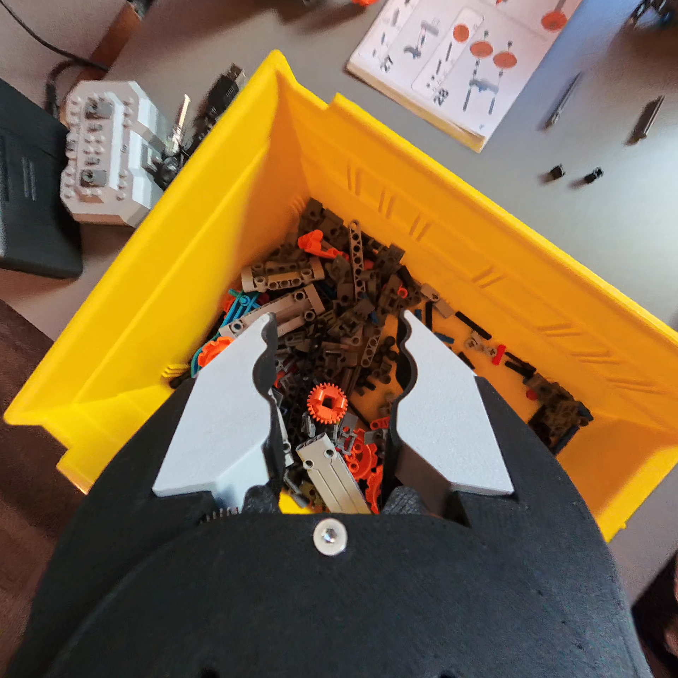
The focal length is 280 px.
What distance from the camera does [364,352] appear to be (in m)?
0.214

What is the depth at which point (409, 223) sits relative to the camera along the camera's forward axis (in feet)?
0.541

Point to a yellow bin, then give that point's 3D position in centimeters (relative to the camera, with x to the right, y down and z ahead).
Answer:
[205,264], at (-8.0, -4.5, 17.1)

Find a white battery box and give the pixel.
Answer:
[106, 154]

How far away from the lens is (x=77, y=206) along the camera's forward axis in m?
0.206

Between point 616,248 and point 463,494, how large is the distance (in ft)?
0.836

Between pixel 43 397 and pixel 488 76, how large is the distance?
35.4 cm

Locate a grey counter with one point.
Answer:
[605, 227]

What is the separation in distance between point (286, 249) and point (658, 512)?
33.1 centimetres

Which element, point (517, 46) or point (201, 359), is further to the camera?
point (517, 46)

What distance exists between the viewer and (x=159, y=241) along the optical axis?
0.448 ft

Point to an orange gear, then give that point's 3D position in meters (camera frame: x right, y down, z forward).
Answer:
(326, 403), at (-0.009, 0.047, 0.209)

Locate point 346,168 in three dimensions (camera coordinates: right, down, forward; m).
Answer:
(0.004, -0.096, 0.159)

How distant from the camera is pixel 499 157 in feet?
0.717

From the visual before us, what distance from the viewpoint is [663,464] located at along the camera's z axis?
6.33 inches

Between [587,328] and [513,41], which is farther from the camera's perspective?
[513,41]

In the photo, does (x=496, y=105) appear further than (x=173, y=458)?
Yes

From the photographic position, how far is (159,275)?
14.9 cm

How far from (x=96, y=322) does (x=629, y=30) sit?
1.334ft

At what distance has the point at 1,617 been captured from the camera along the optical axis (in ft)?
3.310

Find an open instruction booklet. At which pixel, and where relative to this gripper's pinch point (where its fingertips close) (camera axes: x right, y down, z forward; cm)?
[458,62], offset (9.3, -19.8, 6.6)

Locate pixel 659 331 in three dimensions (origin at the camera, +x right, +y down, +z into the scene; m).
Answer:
(0.130, -0.003, 0.115)
